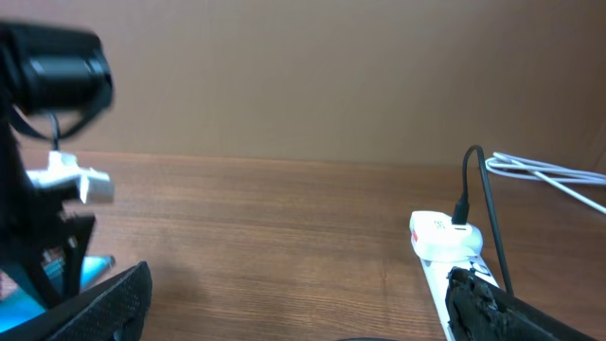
Tell me how much more distant the spot at (x=498, y=165) is than the spot at (x=295, y=237). Answer in millimeters.
Answer:
The gap is 176 mm.
Tell me how much more distant the spot at (x=580, y=214) is than the spot at (x=81, y=179). Answer in millimeters.
Answer:
The gap is 200 mm.
The spot at (x=524, y=88) is how far from the camera? Answer in millimeters.
Answer:
The camera is 546 mm from the spot at (x=524, y=88).
